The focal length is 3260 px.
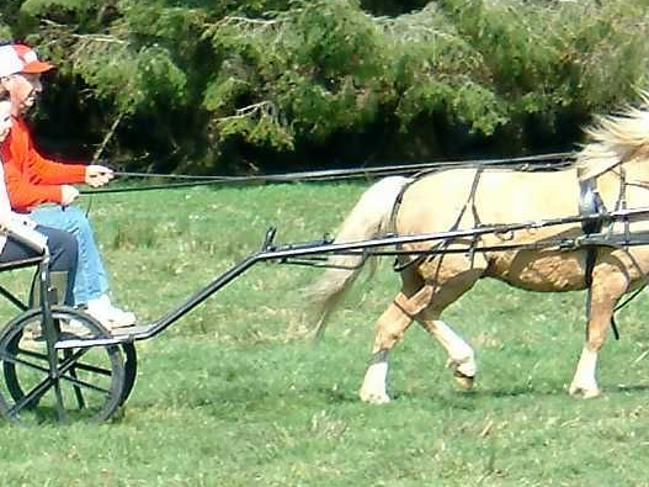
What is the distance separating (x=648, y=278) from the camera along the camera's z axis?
19.5 metres

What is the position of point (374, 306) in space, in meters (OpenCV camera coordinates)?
(0.43, 0.54, 28.11)

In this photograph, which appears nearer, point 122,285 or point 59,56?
point 122,285

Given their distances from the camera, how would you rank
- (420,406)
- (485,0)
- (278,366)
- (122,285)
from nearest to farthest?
(420,406) < (278,366) < (122,285) < (485,0)

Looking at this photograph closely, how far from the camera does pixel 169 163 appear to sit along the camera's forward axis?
55.0 meters

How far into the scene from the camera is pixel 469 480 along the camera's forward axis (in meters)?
15.0

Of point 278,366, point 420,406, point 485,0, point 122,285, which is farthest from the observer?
point 485,0

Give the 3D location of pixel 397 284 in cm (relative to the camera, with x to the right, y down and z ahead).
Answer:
(67, 37, 3003)

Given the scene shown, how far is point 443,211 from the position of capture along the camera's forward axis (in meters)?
19.4

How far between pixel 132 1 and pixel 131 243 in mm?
15203

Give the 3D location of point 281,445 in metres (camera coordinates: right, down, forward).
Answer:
(-0.22, 1.03, 16.66)

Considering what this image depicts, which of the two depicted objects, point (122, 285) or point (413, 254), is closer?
point (413, 254)

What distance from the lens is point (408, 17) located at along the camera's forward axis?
45916mm

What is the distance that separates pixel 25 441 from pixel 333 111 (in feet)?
99.9

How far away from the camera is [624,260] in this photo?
19294 millimetres

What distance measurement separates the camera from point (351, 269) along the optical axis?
64.4 ft

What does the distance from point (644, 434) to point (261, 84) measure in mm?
32153

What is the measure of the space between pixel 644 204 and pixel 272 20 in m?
26.8

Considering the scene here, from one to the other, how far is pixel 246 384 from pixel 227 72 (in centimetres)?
2726

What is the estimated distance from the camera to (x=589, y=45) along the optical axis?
4614 cm

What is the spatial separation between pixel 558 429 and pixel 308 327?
12.0ft

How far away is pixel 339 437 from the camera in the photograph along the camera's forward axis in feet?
55.5
